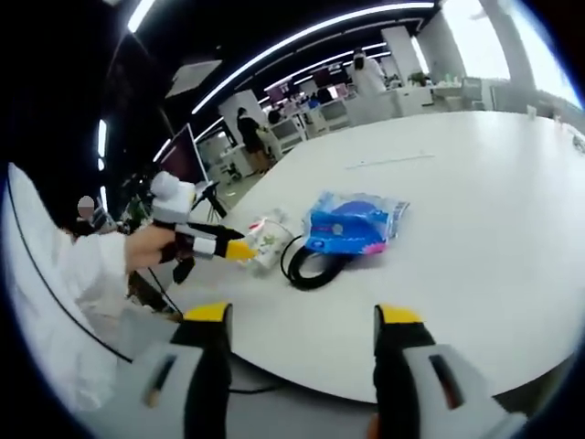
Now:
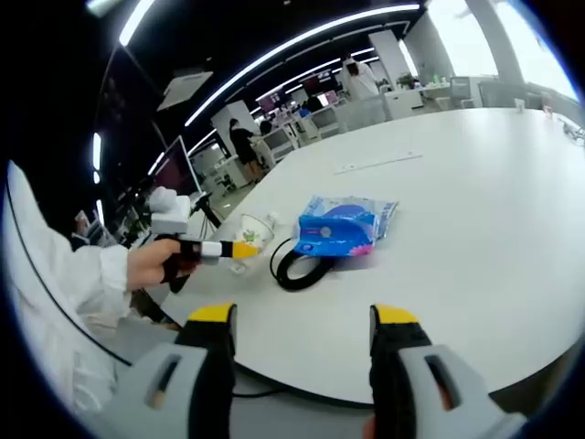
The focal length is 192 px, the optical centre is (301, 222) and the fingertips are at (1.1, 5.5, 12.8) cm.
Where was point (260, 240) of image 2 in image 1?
[269, 235]
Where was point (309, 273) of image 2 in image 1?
[323, 271]
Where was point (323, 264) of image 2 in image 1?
[336, 263]
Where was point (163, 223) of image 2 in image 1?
[163, 211]
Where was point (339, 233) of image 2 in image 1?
[351, 231]
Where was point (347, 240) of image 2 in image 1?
[359, 238]
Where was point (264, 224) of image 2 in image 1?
[272, 218]
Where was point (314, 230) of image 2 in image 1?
[326, 227]
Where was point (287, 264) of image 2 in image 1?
[299, 261]
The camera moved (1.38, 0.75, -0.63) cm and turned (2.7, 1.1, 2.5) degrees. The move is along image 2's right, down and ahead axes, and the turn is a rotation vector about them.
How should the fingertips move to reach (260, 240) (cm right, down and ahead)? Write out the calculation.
Same point in image 1: (269, 235)
Lens distortion: small
With the camera's turn undone = (269, 235) rotated by (-2.7, -1.1, -2.5) degrees = (266, 246)
Disparity in x = 266 - 260 = 6 px, too small to triangulate
Depth ≈ 33.5 cm
Right of the camera ≈ -7.1 cm
Down from the camera ≈ 3.4 cm
Offset = (right, down, depth) - fingertips = (-7.1, 3.4, 33.5) - (1.1, 5.5, 12.8) = (-8.2, -2.1, 20.7) cm
Between the fingers? no
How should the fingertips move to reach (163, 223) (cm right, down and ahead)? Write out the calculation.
Same point in image 1: (163, 211)
Lens distortion: too large to triangulate
Depth ≈ 23.6 cm
Right of the camera ≈ -20.9 cm
Down from the camera ≈ 0.2 cm
Offset = (right, down, depth) - fingertips = (-20.9, 0.2, 23.6) - (1.1, 5.5, 12.8) = (-22.0, -5.3, 10.8) cm
Between the fingers? no
